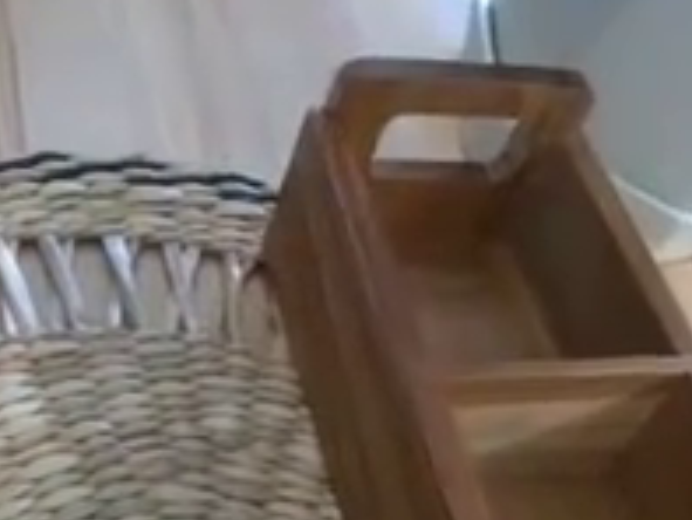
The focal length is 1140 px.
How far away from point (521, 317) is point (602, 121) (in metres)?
0.071

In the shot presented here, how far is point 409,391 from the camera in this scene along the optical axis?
233 millimetres

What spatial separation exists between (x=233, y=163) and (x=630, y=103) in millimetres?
115

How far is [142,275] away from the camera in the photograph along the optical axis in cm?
29.9

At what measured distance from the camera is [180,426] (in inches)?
10.51

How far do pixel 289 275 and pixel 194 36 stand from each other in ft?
0.404

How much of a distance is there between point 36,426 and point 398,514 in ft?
0.277

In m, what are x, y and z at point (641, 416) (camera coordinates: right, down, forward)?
(0.067, 0.036, 0.266)

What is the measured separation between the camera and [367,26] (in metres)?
0.419

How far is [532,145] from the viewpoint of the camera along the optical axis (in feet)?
0.996

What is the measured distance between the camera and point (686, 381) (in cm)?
25.8

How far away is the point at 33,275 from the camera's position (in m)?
0.288

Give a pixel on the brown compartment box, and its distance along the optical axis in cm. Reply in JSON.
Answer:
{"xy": [546, 426], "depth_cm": 25.9}

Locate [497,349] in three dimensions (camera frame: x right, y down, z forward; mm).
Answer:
(39, 24, 304)

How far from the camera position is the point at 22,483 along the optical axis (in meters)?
0.244
